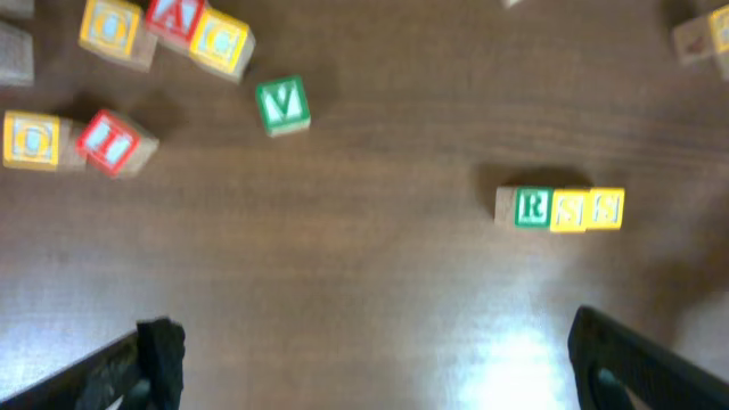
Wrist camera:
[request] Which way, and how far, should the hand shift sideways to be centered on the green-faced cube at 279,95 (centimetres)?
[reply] left by 5.7 cm
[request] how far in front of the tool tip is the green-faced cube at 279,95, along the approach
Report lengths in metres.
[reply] ~0.183 m
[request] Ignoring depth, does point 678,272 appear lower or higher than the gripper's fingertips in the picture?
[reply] higher
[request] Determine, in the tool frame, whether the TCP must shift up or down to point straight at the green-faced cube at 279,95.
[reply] up
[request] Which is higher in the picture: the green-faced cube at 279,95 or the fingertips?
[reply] the green-faced cube at 279,95
